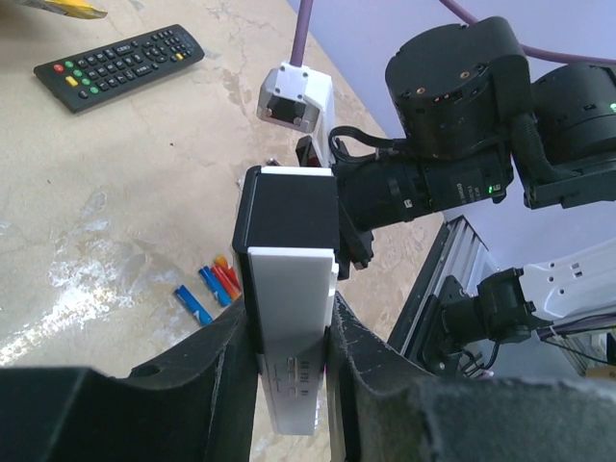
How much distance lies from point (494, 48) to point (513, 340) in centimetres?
42.1

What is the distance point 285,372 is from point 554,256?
789 millimetres

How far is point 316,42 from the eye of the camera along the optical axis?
704 mm

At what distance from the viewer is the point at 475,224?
0.792 m

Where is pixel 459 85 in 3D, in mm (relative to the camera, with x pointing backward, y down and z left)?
(-184, -74, -72)

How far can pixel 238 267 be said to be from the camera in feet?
0.279

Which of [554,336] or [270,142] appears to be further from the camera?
[554,336]

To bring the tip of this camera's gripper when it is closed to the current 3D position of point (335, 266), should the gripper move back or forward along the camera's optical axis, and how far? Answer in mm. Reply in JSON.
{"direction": "back", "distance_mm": 63}

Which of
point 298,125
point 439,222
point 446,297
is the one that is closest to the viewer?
point 298,125

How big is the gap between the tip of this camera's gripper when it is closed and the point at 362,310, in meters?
0.354

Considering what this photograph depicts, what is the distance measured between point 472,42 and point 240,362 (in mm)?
192

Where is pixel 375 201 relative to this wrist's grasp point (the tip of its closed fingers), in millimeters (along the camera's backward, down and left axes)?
(-121, -48, -52)

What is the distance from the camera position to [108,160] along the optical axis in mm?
344

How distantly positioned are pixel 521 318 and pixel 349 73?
0.547 metres

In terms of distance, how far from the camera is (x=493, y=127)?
21.6cm

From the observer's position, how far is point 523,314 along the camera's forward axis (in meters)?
0.463

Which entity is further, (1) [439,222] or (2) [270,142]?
(1) [439,222]

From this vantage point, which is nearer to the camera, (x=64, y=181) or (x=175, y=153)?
(x=64, y=181)

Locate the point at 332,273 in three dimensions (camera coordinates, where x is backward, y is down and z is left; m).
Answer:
(-0.086, 0.009, -0.004)

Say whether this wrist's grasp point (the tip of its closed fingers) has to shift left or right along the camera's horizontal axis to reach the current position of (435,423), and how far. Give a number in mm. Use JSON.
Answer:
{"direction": "right", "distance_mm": 18}

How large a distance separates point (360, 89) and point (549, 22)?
328 millimetres

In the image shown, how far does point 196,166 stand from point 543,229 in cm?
66.5

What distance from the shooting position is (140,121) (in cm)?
38.3

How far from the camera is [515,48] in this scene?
0.182 metres

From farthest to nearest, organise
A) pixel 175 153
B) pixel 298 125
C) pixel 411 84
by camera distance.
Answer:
pixel 175 153 → pixel 298 125 → pixel 411 84

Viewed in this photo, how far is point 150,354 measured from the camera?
11.86 inches

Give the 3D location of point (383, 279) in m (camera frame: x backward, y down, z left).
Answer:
(-0.543, 0.066, -0.100)
